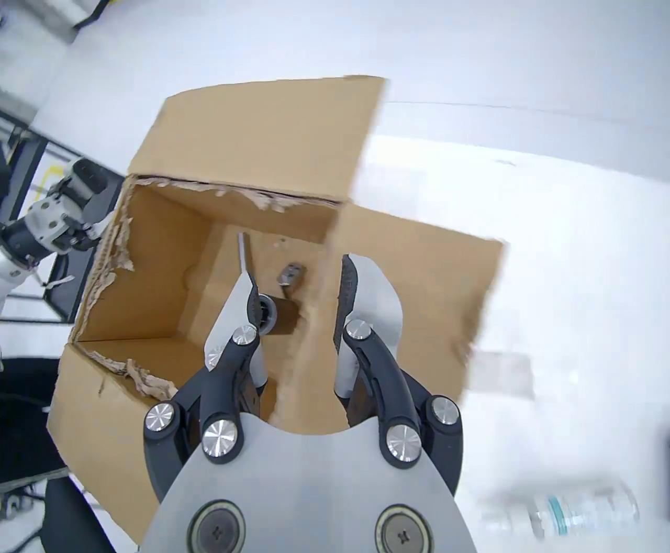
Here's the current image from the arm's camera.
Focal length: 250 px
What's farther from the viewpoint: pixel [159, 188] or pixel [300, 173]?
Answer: pixel [159, 188]
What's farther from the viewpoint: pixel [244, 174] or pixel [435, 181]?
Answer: pixel [435, 181]
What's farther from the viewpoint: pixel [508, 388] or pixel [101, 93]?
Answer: pixel [101, 93]
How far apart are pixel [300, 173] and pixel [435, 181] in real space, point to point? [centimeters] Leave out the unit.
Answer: 21.2
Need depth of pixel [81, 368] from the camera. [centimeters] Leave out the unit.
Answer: 27.0
